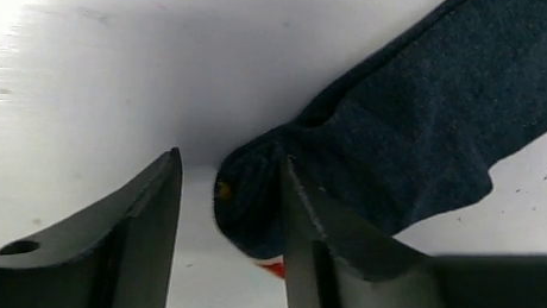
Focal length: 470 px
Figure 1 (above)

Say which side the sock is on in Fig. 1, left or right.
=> Right.
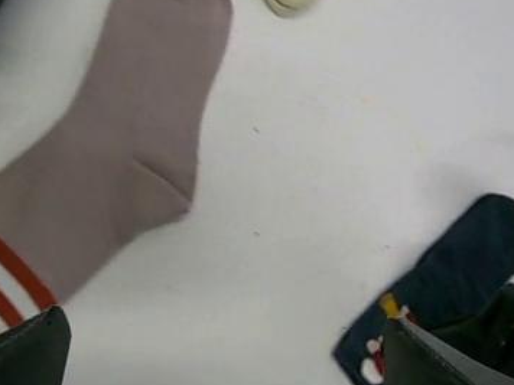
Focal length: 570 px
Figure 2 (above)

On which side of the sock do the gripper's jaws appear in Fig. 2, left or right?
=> Right.
